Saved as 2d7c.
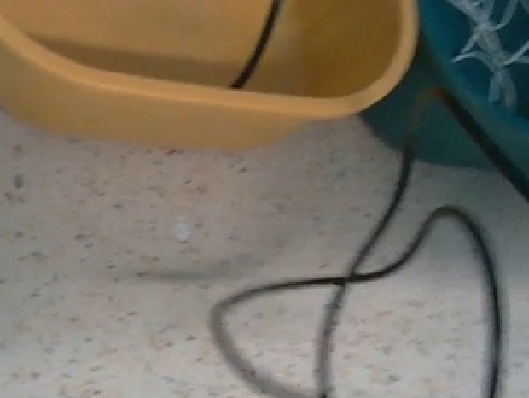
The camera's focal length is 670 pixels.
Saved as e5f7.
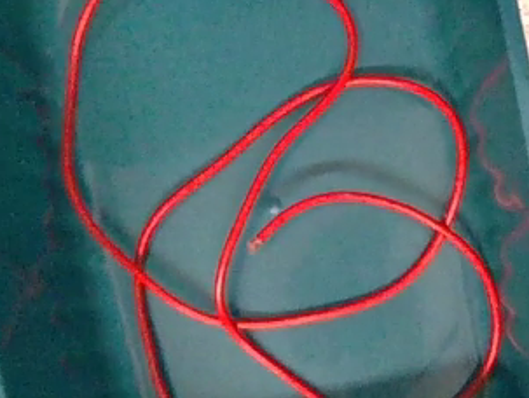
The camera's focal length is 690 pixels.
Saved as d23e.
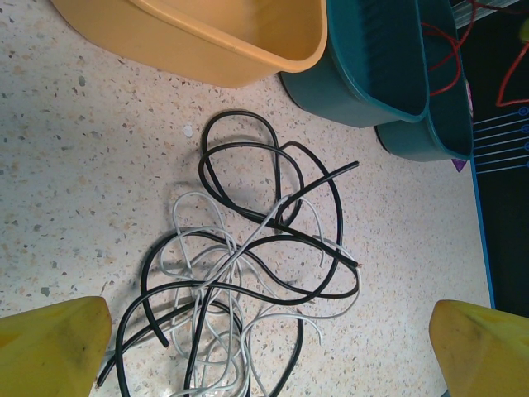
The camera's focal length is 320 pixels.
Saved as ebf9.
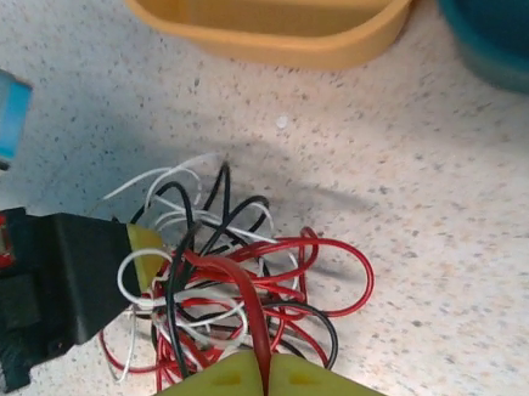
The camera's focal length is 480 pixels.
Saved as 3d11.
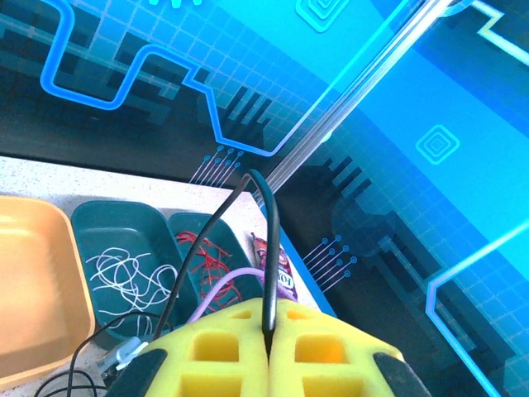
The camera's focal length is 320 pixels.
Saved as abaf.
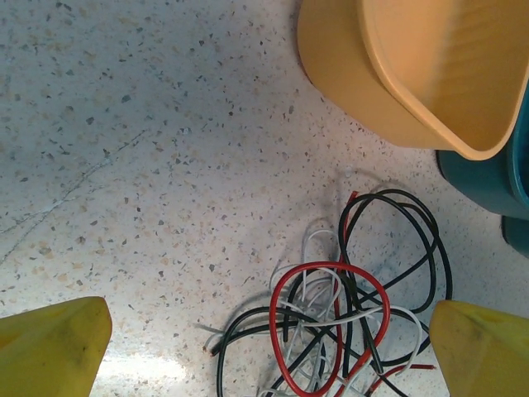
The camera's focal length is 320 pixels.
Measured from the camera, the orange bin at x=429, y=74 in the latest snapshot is 10.3 inches away.
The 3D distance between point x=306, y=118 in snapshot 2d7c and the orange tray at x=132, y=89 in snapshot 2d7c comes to 2.4 inches.
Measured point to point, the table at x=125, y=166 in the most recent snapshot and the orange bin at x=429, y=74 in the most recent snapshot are 9.6 inches apart.
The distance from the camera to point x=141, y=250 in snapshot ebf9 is 9.1 inches.
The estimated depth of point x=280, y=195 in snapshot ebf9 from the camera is 11.1 inches.
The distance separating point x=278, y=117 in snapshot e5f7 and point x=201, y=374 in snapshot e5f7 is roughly 3.8 inches.
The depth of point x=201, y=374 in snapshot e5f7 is 9.9 inches.
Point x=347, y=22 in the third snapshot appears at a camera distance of 14.1 inches.
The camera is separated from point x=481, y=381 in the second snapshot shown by 9.2 inches.
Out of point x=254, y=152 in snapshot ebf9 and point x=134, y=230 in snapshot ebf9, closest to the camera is point x=134, y=230 in snapshot ebf9.
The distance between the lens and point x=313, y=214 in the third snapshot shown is 11.1 inches.
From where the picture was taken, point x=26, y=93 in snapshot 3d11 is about 19.9 inches away.
